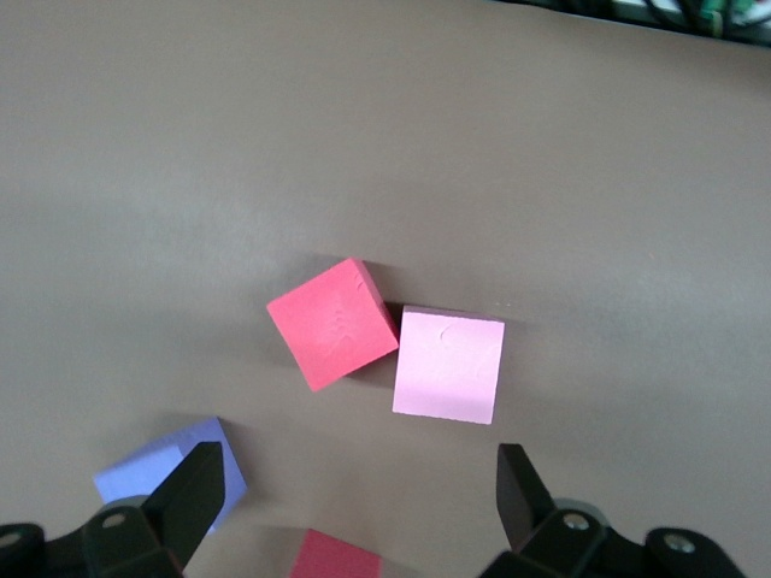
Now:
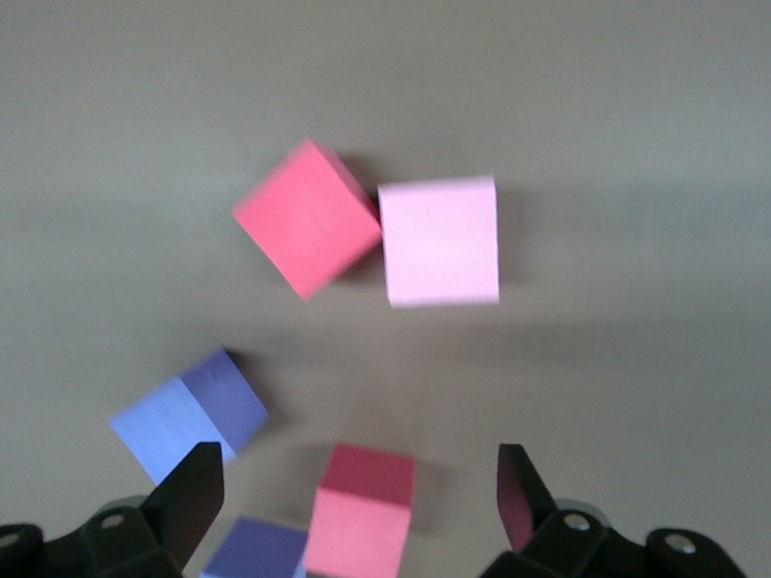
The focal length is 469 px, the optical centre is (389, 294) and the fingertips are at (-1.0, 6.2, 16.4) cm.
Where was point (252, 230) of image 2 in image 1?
[282, 326]
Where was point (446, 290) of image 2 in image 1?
[447, 408]
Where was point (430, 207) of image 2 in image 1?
[444, 333]
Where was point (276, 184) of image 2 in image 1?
[312, 291]
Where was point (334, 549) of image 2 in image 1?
out of view
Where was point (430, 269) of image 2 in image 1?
[436, 387]
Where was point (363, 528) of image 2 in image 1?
out of view
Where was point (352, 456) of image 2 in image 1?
[322, 545]
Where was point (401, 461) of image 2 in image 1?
[369, 558]
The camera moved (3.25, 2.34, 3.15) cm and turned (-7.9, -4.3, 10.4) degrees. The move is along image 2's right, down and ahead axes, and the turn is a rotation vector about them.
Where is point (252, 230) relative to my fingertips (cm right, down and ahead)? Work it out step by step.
In image 1: (282, 326)
Lens distortion: small
With the camera's turn undone = (282, 326) rotated by (7.9, 4.3, -10.4) degrees = (320, 277)
Parallax in x = 320 − 252 = 68 px
Pixels from centre = 320 − 389 = -69 px
Depth = (focal length × move right − pixels from centre × move ahead) / parallax = (469 × 3.25 − (-69) × 3.15) / 68 = (1524.25 − (-217.35)) / 68 = 1741.6 / 68 = 25.6 cm
Right of the camera = (x − centre x) × depth / focal length = (252 − 389) × 25.6 / 469 = -7.5 cm
Down from the camera = (y − centre y) × depth / focal length = (230 − 294) × 25.6 / 469 = -3.5 cm
From the fingertips = (right, down, depth) − fingertips = (-7.5, -3.5, 25.6) − (-1.0, 6.2, 16.4) = (-6.5, -9.7, 9.2) cm
Between the fingers? no
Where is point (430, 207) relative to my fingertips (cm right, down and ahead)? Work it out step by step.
In image 1: (444, 333)
Lens distortion: small
With the camera's turn undone = (444, 333) rotated by (7.9, 4.3, -10.4) degrees = (480, 255)
Parallax in x = 480 − 430 = 50 px
Pixels from centre = 480 − 389 = 91 px
Depth = (focal length × move right − pixels from centre × move ahead) / parallax = (469 × 3.25 − 91 × 3.15) / 50 = (1524.25 − 286.65) / 50 = 1237.6 / 50 = 24.8 cm
Right of the camera = (x − centre x) × depth / focal length = (430 − 389) × 24.8 / 469 = 2.2 cm
Down from the camera = (y − centre y) × depth / focal length = (207 − 294) × 24.8 / 469 = -4.6 cm
From the fingertips = (right, down, depth) − fingertips = (2.2, -4.6, 24.8) − (-1.0, 6.2, 16.4) = (3.2, -10.8, 8.4) cm
Between the fingers? no
